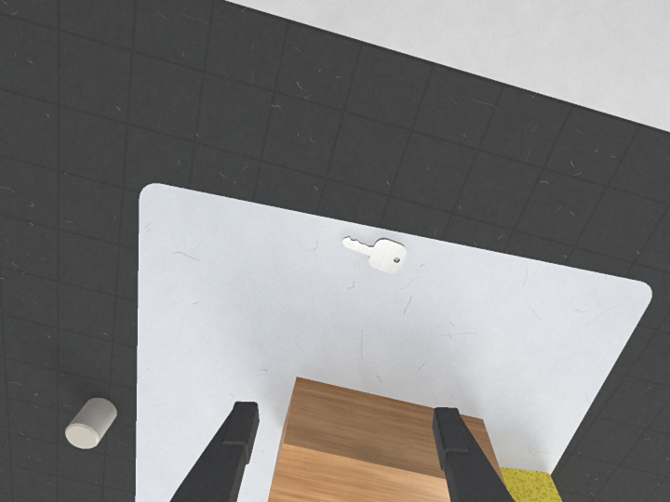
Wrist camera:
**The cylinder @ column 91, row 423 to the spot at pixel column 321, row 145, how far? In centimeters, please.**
26.4 centimeters

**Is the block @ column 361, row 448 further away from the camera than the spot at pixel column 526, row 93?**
Yep

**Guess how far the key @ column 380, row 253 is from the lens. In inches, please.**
10.9 inches

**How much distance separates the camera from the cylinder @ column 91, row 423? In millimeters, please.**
322 millimeters

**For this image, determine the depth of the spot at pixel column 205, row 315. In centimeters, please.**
30.8 centimeters

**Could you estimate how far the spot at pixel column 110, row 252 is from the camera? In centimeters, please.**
29.1 centimeters

